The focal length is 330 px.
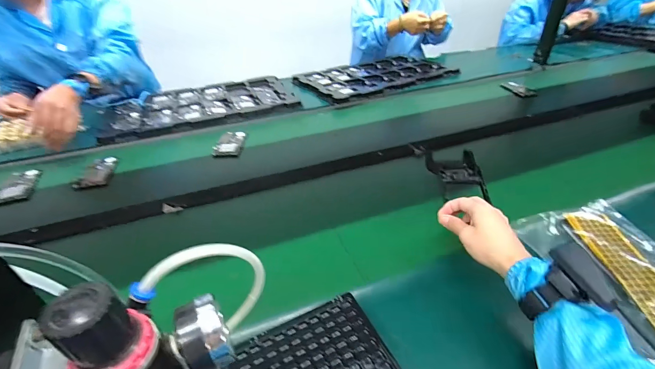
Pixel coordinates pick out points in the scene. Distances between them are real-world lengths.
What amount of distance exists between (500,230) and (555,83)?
1.208m

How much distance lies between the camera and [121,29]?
1036mm

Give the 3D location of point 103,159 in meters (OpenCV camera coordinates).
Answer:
(-0.542, -0.061, 0.799)

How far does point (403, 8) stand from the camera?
1482 millimetres

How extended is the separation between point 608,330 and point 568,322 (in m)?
0.034

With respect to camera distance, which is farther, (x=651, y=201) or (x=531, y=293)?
(x=651, y=201)

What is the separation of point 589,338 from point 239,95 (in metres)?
1.038

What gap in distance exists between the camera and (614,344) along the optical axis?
301 millimetres

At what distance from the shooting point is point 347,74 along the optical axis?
123.1 centimetres

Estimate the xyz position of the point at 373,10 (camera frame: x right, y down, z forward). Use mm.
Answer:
(205, -779, 1473)

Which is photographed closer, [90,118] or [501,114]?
[90,118]

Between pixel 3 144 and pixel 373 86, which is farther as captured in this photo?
pixel 373 86

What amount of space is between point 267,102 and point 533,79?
104.5 centimetres

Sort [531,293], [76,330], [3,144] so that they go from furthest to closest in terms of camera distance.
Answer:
[3,144]
[531,293]
[76,330]

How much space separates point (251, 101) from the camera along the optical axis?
1.014m

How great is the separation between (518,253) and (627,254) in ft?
0.754

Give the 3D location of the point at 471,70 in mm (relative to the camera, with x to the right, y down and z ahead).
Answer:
(674, -535, 1533)

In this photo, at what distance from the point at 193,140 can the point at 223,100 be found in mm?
244

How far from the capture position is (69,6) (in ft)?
3.331

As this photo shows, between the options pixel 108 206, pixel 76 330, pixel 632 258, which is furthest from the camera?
pixel 108 206

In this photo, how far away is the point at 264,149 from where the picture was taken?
83.3 cm

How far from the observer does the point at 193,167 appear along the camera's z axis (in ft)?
2.592

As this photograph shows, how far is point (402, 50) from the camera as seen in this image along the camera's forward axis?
1563mm
